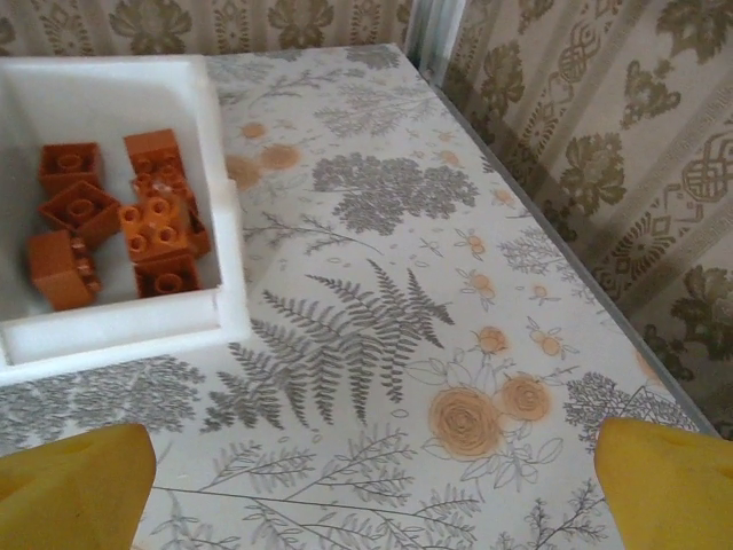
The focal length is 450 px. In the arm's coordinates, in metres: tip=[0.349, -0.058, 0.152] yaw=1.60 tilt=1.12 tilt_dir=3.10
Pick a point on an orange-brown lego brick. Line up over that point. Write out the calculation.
Orange-brown lego brick: pixel (151, 149)
Going straight down, the gripper lands at: (335, 545)
Error right in the picture ≈ -0.131 m
Error up in the picture ≈ 0.218 m
Picture right, in the arm's axes = (cos(yaw), sin(yaw)) = (cos(1.60), sin(1.60)) = (-0.029, 1.000)
Picture up, in the arm's axes = (-sin(yaw), cos(yaw)) = (-1.000, -0.029)
Move = error right * picture right + error up * picture up = -0.131 * (-0.029, 1.000) + 0.218 * (-1.000, -0.029) = (-0.214, -0.137) m
Goal = tip + move = (0.349, -0.058) + (-0.214, -0.137) = (0.135, -0.195) m
Distance to move = sqrt((-0.214)^2 + (-0.137)^2) = 0.254 m
Lined up before moving (within 0.02 m)? 0.254 >= 0.02, so no
